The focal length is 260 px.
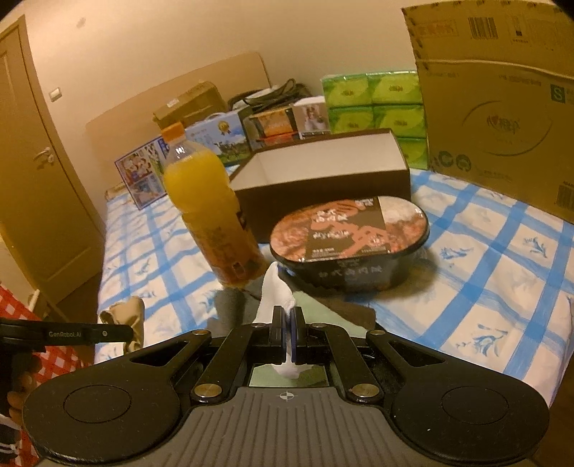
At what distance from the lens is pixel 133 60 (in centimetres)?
122.4

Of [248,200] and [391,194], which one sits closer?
[391,194]

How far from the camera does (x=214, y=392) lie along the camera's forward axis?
0.181 ft

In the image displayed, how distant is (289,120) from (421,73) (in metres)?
0.48

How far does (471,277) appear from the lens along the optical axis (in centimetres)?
31.0

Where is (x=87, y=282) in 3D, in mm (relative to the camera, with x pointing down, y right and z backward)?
(263, -1525, -1635)

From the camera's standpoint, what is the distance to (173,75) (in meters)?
1.42

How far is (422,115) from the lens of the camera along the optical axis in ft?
1.66

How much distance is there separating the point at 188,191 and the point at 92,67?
1.75m

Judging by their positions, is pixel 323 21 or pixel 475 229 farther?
pixel 323 21

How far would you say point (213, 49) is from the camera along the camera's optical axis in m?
1.46

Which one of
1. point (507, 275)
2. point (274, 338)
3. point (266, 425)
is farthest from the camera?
point (507, 275)

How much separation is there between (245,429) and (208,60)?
204.1cm

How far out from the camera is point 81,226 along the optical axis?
1483 millimetres

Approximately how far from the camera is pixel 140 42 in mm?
1184

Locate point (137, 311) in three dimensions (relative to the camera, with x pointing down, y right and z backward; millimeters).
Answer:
(69, -162, -255)

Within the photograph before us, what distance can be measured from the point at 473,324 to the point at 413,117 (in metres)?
0.48
